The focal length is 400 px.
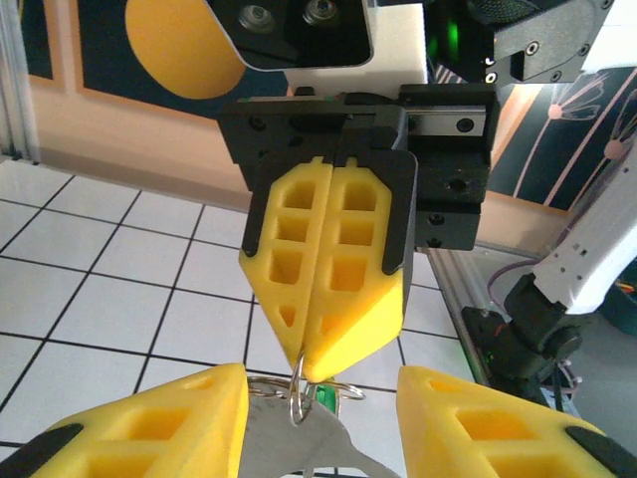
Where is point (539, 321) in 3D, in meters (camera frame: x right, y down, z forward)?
(0.261, 0.093, 0.456)

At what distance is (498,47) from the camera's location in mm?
182

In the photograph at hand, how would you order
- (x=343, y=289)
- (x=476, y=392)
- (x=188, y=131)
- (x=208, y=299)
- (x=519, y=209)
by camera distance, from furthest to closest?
(x=519, y=209) > (x=188, y=131) > (x=208, y=299) > (x=343, y=289) > (x=476, y=392)

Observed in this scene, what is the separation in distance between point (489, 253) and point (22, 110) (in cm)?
85.9

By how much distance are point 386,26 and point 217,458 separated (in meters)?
0.12

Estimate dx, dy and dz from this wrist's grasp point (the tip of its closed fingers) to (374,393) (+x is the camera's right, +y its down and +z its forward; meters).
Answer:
(0.066, 0.142, 0.359)

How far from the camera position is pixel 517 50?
185 millimetres

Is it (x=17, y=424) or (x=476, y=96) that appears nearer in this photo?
(x=476, y=96)

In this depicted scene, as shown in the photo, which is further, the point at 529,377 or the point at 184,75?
the point at 184,75

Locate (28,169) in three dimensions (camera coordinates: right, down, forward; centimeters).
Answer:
(-43.4, -10.7, 58.6)

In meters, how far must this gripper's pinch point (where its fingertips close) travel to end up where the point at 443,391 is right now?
0.03

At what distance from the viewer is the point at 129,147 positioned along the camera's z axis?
66.9 centimetres

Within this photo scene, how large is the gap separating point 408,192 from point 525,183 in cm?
72.9

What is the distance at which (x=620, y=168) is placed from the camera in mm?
383

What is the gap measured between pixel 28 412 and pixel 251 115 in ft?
1.17

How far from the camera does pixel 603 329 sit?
688mm

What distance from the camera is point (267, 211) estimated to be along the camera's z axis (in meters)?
0.13

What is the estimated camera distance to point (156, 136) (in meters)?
0.66

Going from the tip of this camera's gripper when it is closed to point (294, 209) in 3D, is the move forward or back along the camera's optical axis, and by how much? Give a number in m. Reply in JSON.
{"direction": "forward", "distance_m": 0.031}

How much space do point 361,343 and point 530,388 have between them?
0.49 m

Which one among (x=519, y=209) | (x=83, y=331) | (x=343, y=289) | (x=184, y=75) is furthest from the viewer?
(x=519, y=209)

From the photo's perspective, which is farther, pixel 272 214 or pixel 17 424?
pixel 17 424

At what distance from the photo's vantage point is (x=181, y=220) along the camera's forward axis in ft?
1.95

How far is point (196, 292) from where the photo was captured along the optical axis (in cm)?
49.5

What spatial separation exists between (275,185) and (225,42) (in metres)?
0.54

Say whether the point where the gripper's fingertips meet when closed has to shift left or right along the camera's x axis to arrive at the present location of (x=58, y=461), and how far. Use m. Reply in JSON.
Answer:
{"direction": "left", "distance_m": 0.038}

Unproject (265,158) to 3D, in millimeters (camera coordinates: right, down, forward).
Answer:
(-18, -28, 134)
